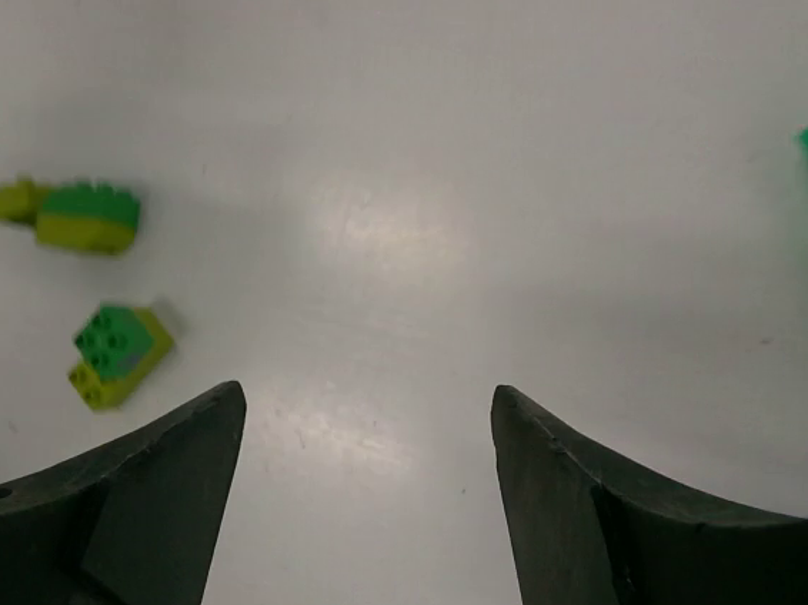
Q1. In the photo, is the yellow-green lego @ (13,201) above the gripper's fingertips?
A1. Yes.

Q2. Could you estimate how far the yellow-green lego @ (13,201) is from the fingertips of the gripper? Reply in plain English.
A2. My estimate: 31.5 cm.

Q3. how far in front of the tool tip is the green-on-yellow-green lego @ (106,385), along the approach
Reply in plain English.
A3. 10.5 cm ahead.

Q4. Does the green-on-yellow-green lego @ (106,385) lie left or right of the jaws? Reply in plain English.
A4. It's left for the green-on-yellow-green lego @ (106,385).

